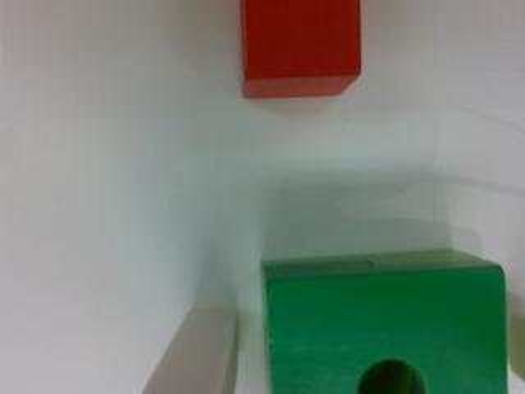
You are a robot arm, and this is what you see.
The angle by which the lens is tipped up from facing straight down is 4 degrees.
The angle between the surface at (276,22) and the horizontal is 1 degree.
